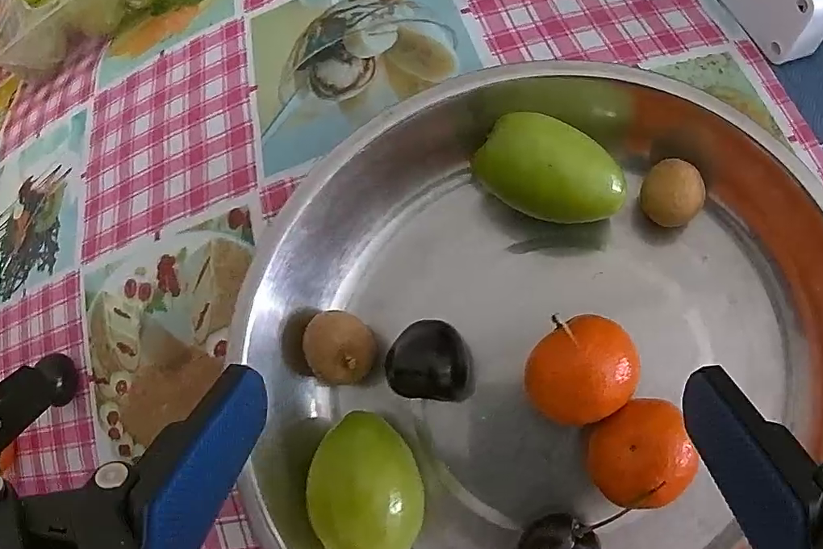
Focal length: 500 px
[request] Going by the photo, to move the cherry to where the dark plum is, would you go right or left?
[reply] Left
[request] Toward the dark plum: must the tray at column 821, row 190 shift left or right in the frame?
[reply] Left
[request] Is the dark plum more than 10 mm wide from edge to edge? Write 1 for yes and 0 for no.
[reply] 1
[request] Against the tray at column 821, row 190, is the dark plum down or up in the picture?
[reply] Down
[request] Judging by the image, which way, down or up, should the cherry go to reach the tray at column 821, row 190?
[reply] Up
